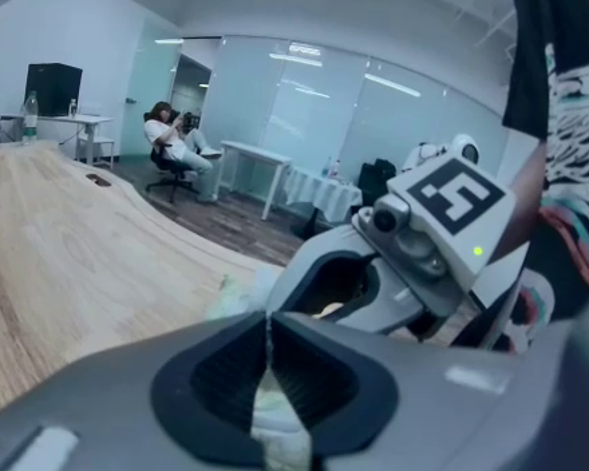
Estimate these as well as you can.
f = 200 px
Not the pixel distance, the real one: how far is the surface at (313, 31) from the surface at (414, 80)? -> 155 cm.
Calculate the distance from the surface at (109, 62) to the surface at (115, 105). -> 65 cm.
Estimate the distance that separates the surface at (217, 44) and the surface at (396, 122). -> 316 cm.
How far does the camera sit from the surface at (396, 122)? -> 236 cm.
